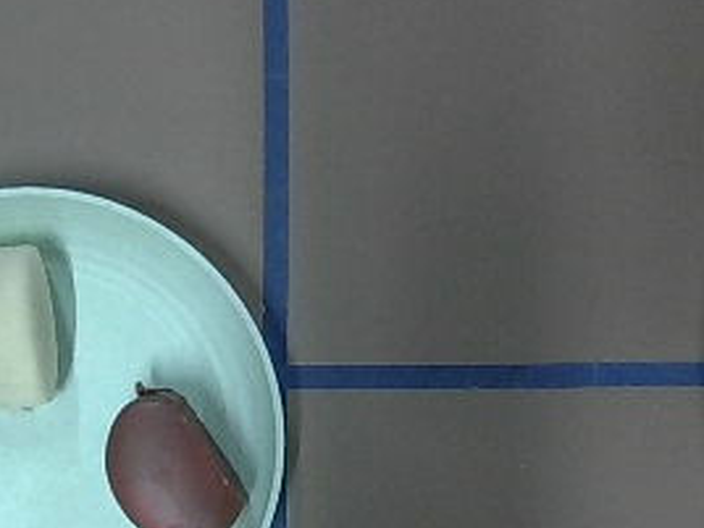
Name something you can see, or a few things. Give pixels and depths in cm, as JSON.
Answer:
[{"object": "cream bun", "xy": [6, 324], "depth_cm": 46.1}, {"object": "dark bun", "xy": [172, 471], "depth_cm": 45.0}]

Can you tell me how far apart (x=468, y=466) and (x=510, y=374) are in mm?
41

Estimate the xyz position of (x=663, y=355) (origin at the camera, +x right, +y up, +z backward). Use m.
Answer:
(0.126, -0.038, -0.511)

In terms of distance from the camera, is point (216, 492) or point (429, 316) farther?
point (429, 316)

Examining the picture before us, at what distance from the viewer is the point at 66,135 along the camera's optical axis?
495mm

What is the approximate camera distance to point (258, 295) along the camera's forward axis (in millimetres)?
499

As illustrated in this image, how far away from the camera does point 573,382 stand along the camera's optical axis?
1.667ft

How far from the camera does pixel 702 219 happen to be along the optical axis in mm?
514

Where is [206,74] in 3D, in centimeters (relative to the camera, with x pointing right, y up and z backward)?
(-6.0, 7.7, -50.1)

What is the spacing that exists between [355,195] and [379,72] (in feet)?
0.166

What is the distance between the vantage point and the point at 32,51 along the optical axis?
19.50 inches

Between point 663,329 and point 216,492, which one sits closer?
point 216,492

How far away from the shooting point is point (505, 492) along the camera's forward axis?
504mm

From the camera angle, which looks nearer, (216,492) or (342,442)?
(216,492)

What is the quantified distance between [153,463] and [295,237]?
0.112 metres

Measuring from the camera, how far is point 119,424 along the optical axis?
456 millimetres

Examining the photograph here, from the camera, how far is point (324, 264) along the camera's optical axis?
1.646 ft

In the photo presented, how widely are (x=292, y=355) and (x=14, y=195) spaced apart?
0.424ft
